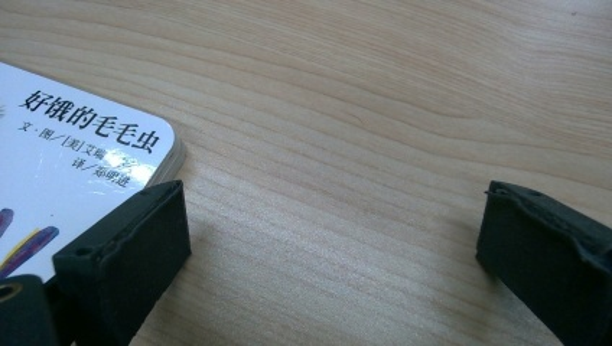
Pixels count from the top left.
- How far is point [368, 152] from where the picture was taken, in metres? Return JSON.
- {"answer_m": 0.111}
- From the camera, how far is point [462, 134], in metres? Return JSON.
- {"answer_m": 0.114}
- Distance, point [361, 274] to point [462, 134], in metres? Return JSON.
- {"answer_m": 0.064}
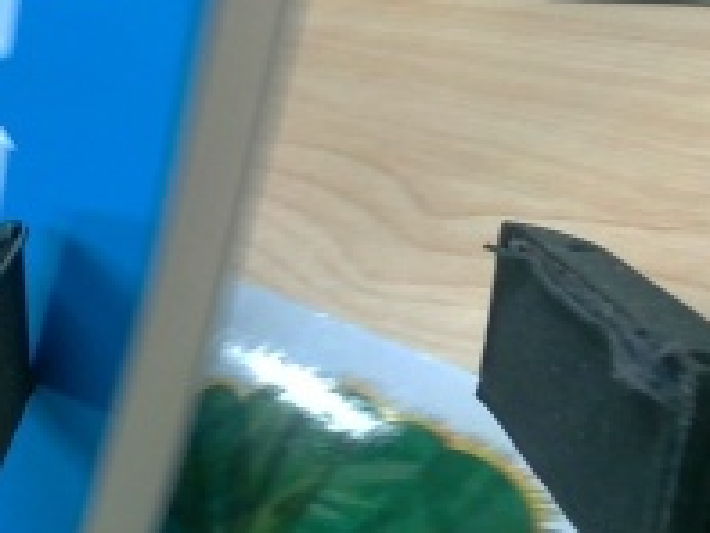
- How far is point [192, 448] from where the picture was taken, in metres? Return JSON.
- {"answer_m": 0.180}
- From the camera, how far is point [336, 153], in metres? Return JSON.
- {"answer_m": 0.254}
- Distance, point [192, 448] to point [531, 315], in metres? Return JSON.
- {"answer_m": 0.112}
